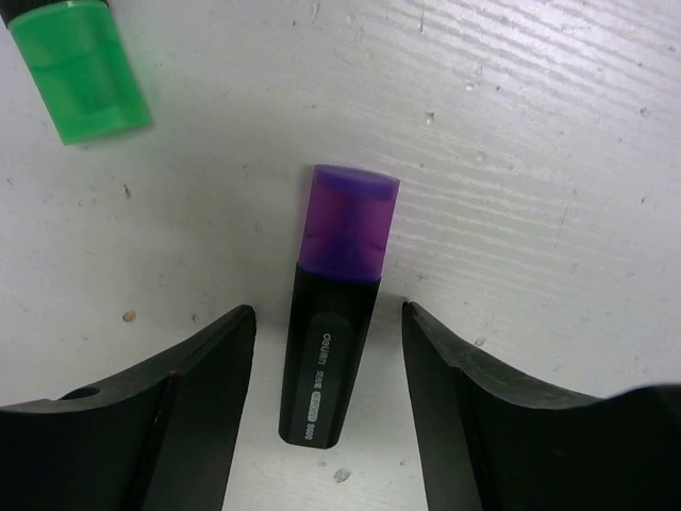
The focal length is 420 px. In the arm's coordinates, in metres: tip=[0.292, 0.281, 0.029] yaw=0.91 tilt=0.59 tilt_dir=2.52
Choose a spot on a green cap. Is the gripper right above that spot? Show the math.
Green cap: at (67, 39)
Going straight down, the gripper lands at: (327, 312)
Gap right in the image ≈ -0.065 m
Gap up in the image ≈ 0.085 m
Image right, in the arm's axes = (cos(yaw), sin(yaw)) = (cos(0.91), sin(0.91)) = (0.614, 0.790)
Image up, in the arm's axes = (-sin(yaw), cos(yaw)) = (-0.790, 0.614)
Move = gap right * image right + gap up * image up = -0.065 * (0.614, 0.790) + 0.085 * (-0.790, 0.614) = (-0.107, 0.001) m
New position = tip + move = (0.292, 0.281) + (-0.107, 0.001) = (0.185, 0.282) m
Length of the move = sqrt((-0.107)^2 + 0.001^2) = 0.107 m
Lined up (within 0.02 m)? 0.107 >= 0.02, so no
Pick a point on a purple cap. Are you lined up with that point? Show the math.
Purple cap: at (351, 208)
Going straight down, the gripper lands at: (327, 312)
Gap right in the image ≈ 0.009 m
Gap up in the image ≈ 0.041 m
Image right, in the arm's axes = (cos(yaw), sin(yaw)) = (cos(0.91), sin(0.91)) = (0.614, 0.790)
Image up, in the arm's axes = (-sin(yaw), cos(yaw)) = (-0.790, 0.614)
Move = gap right * image right + gap up * image up = 0.009 * (0.614, 0.790) + 0.041 * (-0.790, 0.614) = (-0.027, 0.032) m
New position = tip + move = (0.292, 0.281) + (-0.027, 0.032) = (0.265, 0.313) m
Length of the move = sqrt((-0.027)^2 + 0.032^2) = 0.042 m
Lined up (within 0.02 m)? 0.042 >= 0.02, so no
